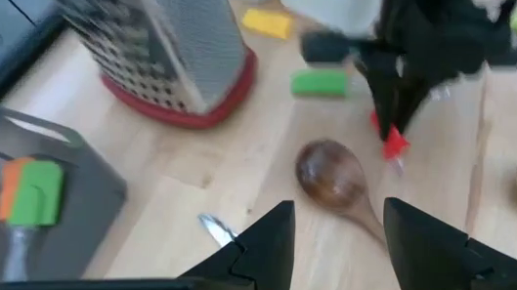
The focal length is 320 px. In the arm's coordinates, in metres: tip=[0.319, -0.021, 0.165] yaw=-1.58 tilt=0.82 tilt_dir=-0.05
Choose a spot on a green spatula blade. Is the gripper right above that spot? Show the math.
Green spatula blade: pixel (38, 193)
Spot straight below the gripper: (311, 272)
Error right in the picture ≈ -0.244 m
Error up in the picture ≈ 0.063 m
Picture right, in the arm's axes = (cos(yaw), sin(yaw)) = (cos(-1.58), sin(-1.58)) = (-0.009, -1.000)
Picture up, in the arm's axes = (-sin(yaw), cos(yaw)) = (1.000, -0.009)
Move = error right · picture right + error up · picture up = -0.244 · (-0.009, -1.000) + 0.063 · (1.000, -0.009) = (0.065, 0.243) m
Target = tip + move = (0.319, -0.021) + (0.065, 0.243) = (0.384, 0.222) m
Length of the move = √(0.065² + 0.243²) = 0.252 m
Lined up (within 0.02 m)? 0.252 ≥ 0.02, so no
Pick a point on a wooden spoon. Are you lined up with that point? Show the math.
Wooden spoon: pixel (329, 171)
Spot straight below the gripper: (311, 272)
Error right in the picture ≈ 0.015 m
Error up in the picture ≈ 0.082 m
Picture right, in the arm's axes = (cos(yaw), sin(yaw)) = (cos(-1.58), sin(-1.58)) = (-0.009, -1.000)
Picture up, in the arm's axes = (-sin(yaw), cos(yaw)) = (1.000, -0.009)
Move = error right · picture right + error up · picture up = 0.015 · (-0.009, -1.000) + 0.082 · (1.000, -0.009) = (0.082, -0.016) m
Target = tip + move = (0.319, -0.021) + (0.082, -0.016) = (0.401, -0.037) m
Length of the move = √(0.082² + (-0.016)²) = 0.084 m
Lined up (within 0.02 m)? 0.084 ≥ 0.02, so no
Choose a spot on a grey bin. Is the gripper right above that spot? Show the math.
Grey bin: pixel (64, 245)
Spot straight below the gripper: (311, 272)
Error right in the picture ≈ -0.212 m
Error up in the picture ≈ 0.020 m
Picture right, in the arm's axes = (cos(yaw), sin(yaw)) = (cos(-1.58), sin(-1.58)) = (-0.009, -1.000)
Picture up, in the arm's axes = (-sin(yaw), cos(yaw)) = (1.000, -0.009)
Move = error right · picture right + error up · picture up = -0.212 · (-0.009, -1.000) + 0.020 · (1.000, -0.009) = (0.022, 0.212) m
Target = tip + move = (0.319, -0.021) + (0.022, 0.212) = (0.341, 0.191) m
Length of the move = √(0.022² + 0.212²) = 0.213 m
Lined up (within 0.02 m)? 0.213 ≥ 0.02, so no
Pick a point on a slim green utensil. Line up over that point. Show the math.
Slim green utensil: pixel (34, 214)
Spot straight below the gripper: (311, 272)
Error right in the picture ≈ -0.241 m
Error up in the picture ≈ 0.045 m
Picture right, in the arm's axes = (cos(yaw), sin(yaw)) = (cos(-1.58), sin(-1.58)) = (-0.009, -1.000)
Picture up, in the arm's axes = (-sin(yaw), cos(yaw)) = (1.000, -0.009)
Move = error right · picture right + error up · picture up = -0.241 · (-0.009, -1.000) + 0.045 · (1.000, -0.009) = (0.047, 0.241) m
Target = tip + move = (0.319, -0.021) + (0.047, 0.241) = (0.366, 0.220) m
Length of the move = √(0.047² + 0.241²) = 0.246 m
Lined up already (within 0.02 m)? 0.246 ≥ 0.02, so no
